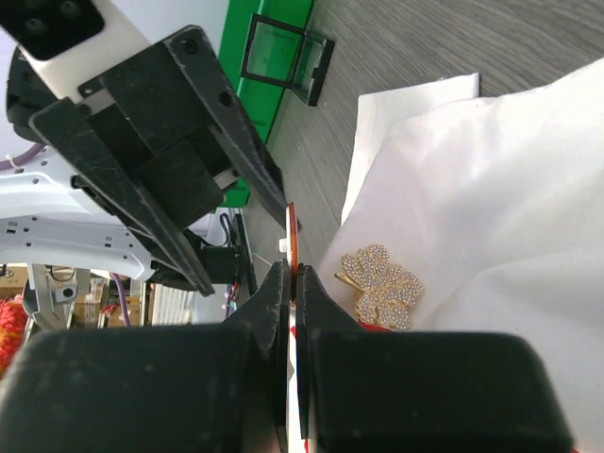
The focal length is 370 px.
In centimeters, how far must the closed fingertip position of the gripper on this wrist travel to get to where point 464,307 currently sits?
9.9

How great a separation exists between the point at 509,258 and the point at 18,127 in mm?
323

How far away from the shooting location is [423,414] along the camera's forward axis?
30mm

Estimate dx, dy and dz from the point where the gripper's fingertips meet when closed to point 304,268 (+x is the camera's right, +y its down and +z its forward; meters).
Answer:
(0.003, -0.003, -0.014)

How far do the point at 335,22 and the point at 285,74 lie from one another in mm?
103

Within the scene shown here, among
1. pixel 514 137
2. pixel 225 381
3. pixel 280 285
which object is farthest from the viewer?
pixel 514 137

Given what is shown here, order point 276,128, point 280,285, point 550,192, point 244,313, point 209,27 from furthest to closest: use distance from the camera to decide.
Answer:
1. point 209,27
2. point 276,128
3. point 550,192
4. point 280,285
5. point 244,313

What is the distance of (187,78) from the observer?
0.653 ft

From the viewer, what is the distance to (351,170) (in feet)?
1.06

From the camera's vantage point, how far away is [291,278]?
12.5 centimetres

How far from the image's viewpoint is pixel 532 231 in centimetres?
16.4

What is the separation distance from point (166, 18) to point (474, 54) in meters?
0.59

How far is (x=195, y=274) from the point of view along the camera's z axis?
18.0 centimetres

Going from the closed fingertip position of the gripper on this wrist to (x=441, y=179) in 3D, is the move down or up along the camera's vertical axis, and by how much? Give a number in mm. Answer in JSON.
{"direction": "up", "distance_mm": 45}

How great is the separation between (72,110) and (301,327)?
0.17 metres

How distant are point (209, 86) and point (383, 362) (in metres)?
0.20

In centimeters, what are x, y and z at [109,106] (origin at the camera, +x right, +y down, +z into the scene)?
(-10.9, -6.7, 20.5)

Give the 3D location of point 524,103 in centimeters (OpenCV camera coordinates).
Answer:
(10.6, -5.9, 17.6)

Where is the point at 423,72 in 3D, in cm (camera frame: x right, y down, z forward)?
(8.1, -10.4, 24.7)

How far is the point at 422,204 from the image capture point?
0.23 meters

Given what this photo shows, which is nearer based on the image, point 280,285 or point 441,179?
point 280,285

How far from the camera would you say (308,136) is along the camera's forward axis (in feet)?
1.38

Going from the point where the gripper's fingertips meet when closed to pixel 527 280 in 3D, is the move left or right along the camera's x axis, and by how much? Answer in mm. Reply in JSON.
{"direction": "right", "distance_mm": 103}

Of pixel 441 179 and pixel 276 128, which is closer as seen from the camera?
pixel 441 179

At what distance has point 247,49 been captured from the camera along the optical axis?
16.84 inches

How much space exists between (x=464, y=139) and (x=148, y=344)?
0.686 feet

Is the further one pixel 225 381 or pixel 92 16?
pixel 92 16
